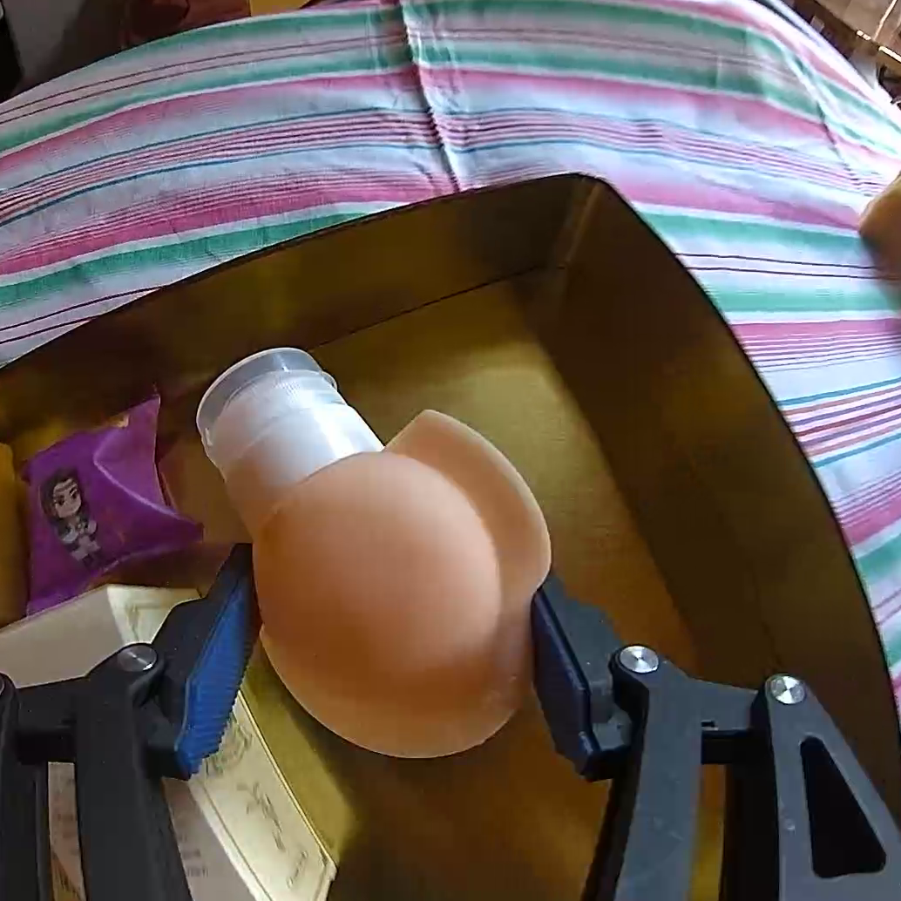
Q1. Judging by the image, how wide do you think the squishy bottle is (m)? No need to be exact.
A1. 0.06 meters

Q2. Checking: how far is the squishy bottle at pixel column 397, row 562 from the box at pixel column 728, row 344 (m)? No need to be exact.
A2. 0.11 meters

